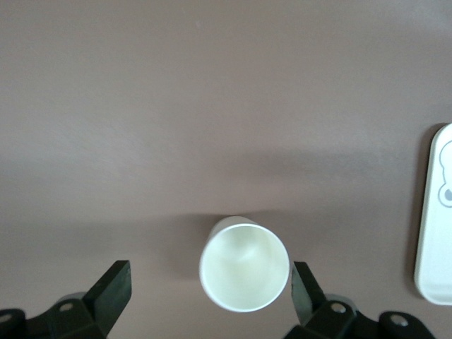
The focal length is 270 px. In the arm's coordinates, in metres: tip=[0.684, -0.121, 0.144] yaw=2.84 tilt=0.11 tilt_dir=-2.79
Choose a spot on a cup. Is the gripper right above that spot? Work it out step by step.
Cup: pixel (250, 286)
Where the gripper would land: (209, 243)
Gap right in the image ≈ 0.038 m
Gap up in the image ≈ -0.046 m
Image right, in the arm's axes = (cos(yaw), sin(yaw)) = (cos(2.84), sin(2.84)) = (-0.955, 0.297)
Image up, in the arm's axes = (-sin(yaw), cos(yaw)) = (-0.297, -0.955)
Move = gap right × image right + gap up × image up = 0.038 × (-0.955, 0.297) + (-0.046) × (-0.297, -0.955) = (-0.023, 0.055) m
New position = tip + move = (0.684, -0.121) + (-0.023, 0.055) = (0.661, -0.066) m
Length of the move = √((-0.023)² + 0.055²) = 0.060 m
Lined up (within 0.02 m)? 0.060 ≥ 0.02, so no
